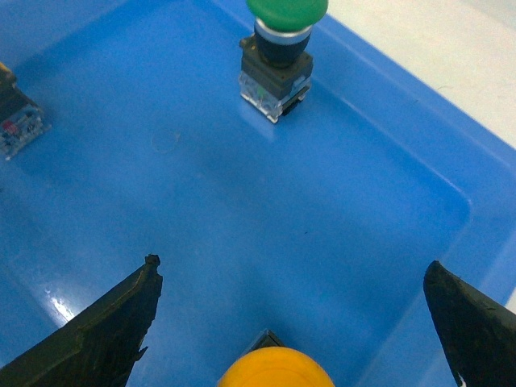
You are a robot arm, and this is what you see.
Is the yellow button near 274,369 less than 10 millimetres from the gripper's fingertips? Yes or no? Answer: No.
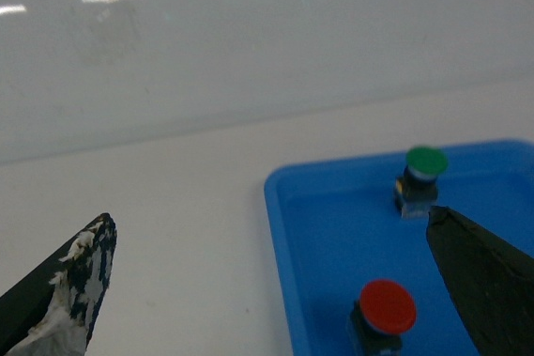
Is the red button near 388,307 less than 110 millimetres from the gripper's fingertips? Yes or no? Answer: No.
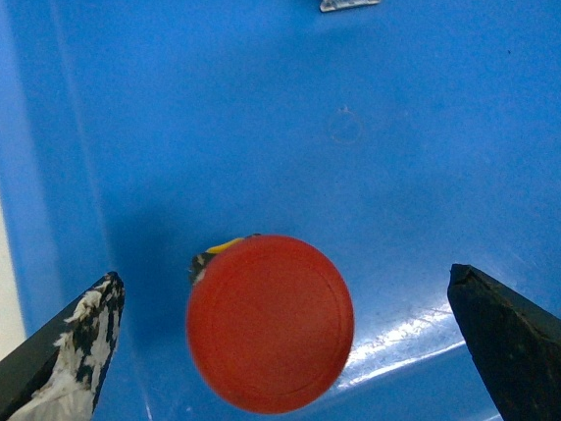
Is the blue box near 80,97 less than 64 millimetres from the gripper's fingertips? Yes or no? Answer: No.
